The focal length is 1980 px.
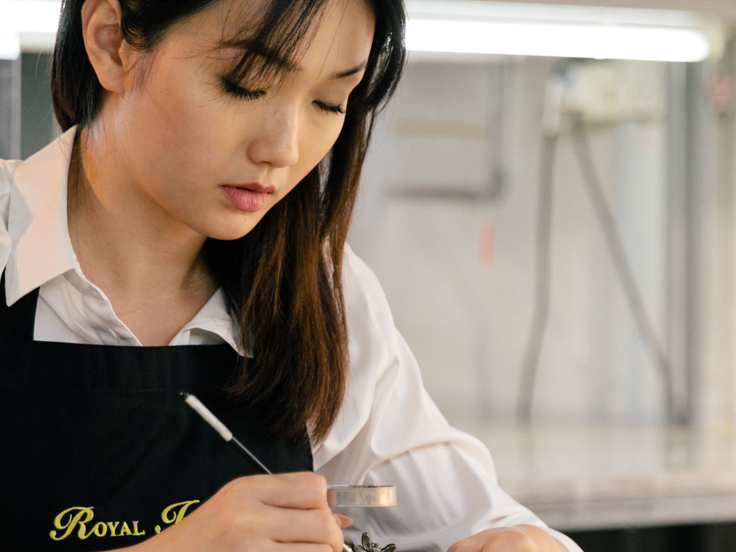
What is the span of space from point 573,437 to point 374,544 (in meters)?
2.49

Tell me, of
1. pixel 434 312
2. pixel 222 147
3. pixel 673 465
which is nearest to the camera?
pixel 222 147

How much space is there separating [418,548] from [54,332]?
387 millimetres

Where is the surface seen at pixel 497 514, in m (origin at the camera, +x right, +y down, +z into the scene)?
(0.11, 0.21, 1.76)

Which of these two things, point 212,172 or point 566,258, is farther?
point 566,258

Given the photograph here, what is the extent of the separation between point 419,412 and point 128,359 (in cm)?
30

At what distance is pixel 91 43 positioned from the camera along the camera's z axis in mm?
1704

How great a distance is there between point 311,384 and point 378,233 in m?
2.52

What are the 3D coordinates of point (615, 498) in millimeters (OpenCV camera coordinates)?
(400, 360, 3216)

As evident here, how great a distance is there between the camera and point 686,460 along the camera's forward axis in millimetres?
3547

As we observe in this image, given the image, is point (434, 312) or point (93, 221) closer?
point (93, 221)

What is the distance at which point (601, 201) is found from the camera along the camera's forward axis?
4.34 meters

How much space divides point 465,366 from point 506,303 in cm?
16

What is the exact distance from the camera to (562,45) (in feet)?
12.8

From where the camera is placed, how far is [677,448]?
12.4 ft

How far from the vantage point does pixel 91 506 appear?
1618mm

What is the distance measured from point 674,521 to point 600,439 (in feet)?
2.32

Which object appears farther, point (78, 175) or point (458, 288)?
point (458, 288)

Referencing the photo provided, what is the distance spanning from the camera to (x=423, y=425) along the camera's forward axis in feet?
5.99

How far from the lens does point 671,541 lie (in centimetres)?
341

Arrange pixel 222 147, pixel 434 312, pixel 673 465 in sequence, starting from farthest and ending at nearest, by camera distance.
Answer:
pixel 434 312 > pixel 673 465 > pixel 222 147

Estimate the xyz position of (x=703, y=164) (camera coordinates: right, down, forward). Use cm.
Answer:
(73, -24, 434)

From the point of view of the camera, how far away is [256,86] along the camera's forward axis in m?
1.59
